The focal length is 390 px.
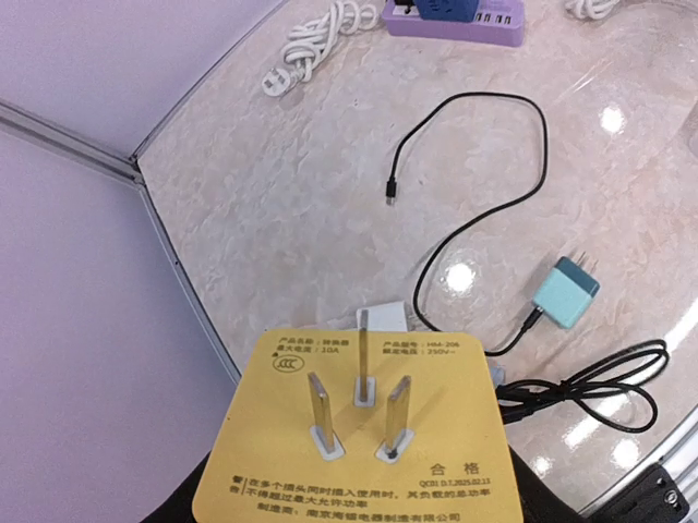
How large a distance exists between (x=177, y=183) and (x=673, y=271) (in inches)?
22.82

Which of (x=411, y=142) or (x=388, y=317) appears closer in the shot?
(x=388, y=317)

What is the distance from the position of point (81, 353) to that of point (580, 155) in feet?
1.60

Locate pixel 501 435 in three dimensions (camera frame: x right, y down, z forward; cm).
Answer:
(3.1, 3.5, 6.9)

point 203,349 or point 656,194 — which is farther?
point 203,349

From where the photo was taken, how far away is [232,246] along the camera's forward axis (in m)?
0.43

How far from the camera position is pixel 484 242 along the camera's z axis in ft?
1.06

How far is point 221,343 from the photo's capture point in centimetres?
41.5

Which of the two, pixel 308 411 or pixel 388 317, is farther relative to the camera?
pixel 388 317

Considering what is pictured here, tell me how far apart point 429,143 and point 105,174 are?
0.49 m

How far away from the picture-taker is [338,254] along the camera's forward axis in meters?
0.37

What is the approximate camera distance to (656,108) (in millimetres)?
274

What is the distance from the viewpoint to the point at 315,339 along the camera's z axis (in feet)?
0.32

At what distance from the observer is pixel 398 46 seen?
0.40m

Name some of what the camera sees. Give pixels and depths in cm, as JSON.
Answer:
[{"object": "plug", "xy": [360, 425], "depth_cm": 7.4}]

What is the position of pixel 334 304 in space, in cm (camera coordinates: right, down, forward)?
(-1.5, 4.0, 36.6)

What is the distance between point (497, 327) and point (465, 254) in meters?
0.07

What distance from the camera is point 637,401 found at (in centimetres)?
24.5
